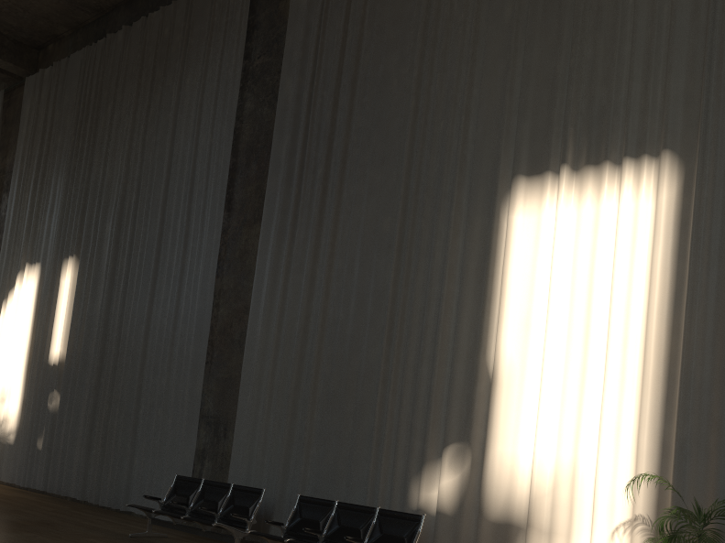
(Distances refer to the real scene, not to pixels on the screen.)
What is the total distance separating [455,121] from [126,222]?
6920 mm

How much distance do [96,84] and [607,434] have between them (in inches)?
487

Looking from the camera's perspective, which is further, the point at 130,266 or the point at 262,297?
the point at 130,266

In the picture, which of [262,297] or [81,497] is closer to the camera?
[262,297]

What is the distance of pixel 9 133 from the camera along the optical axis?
18868 millimetres

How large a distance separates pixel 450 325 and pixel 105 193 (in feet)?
27.3

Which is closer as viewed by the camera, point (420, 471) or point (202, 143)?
point (420, 471)

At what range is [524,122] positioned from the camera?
29.0ft

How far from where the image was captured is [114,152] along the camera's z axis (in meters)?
15.0

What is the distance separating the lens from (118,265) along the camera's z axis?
1412 centimetres

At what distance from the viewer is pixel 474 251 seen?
8.89 m

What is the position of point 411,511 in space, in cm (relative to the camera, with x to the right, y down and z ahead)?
(53, 262, 858)

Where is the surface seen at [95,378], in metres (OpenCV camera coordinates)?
(-4.54, 1.82, 13.64)

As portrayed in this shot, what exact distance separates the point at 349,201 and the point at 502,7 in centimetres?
284

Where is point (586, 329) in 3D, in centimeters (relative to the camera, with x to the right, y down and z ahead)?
(216, 55, 776)

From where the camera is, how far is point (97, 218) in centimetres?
1488

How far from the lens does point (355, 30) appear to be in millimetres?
11114

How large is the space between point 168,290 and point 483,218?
593 centimetres

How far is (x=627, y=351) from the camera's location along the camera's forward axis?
7383 millimetres

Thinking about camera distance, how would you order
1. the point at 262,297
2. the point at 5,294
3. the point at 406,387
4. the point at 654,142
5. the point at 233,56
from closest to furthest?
1. the point at 654,142
2. the point at 406,387
3. the point at 262,297
4. the point at 233,56
5. the point at 5,294

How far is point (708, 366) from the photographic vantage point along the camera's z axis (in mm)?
6876

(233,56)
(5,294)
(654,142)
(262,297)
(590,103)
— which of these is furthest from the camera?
(5,294)

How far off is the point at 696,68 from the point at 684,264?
1842mm
